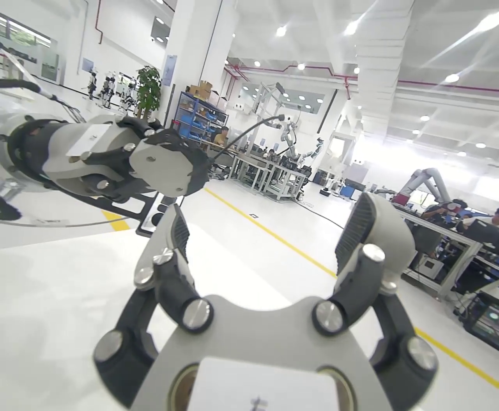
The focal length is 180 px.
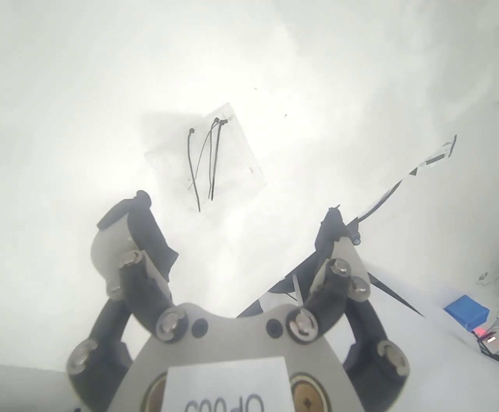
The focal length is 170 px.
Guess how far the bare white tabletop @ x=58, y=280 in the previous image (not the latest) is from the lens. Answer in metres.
0.27 m.
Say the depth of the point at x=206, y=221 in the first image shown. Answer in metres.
2.08 m.
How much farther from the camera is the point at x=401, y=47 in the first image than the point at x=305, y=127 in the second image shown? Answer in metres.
3.11 m.
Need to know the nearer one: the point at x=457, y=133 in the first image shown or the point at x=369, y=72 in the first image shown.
The point at x=369, y=72 in the first image shown.
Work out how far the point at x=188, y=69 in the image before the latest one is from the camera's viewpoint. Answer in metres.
4.40 m.
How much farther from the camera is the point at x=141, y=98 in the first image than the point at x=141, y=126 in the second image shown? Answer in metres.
4.27 m.
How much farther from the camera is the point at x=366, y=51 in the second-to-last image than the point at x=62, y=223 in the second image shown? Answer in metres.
3.53 m.
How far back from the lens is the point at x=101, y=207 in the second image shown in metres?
0.21 m.
